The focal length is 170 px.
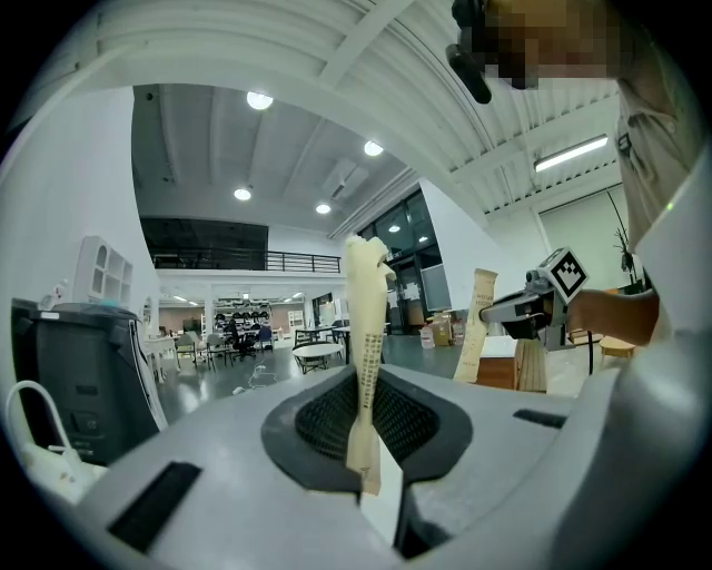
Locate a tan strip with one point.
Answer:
(364, 324)

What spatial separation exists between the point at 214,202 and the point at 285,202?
2.896 m

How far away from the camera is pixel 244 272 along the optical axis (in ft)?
16.902

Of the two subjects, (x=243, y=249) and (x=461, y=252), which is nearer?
(x=461, y=252)

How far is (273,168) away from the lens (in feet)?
16.160

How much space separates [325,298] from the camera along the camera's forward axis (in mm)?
9273

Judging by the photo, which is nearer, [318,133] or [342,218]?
[318,133]

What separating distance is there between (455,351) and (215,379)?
4509 millimetres

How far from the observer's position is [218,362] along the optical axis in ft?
11.211

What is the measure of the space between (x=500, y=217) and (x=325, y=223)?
22.413ft

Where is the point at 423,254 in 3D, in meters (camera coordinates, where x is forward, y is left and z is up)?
(4.971, -2.061, 0.887)

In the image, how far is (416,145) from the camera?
1.284 metres

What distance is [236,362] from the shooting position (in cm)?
349.4

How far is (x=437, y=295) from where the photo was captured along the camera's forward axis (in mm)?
4514

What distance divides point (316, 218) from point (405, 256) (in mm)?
4578

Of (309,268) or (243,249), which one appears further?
(309,268)

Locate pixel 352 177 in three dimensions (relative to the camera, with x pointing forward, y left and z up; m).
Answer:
(4.967, 0.158, 3.452)

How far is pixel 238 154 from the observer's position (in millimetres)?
4009
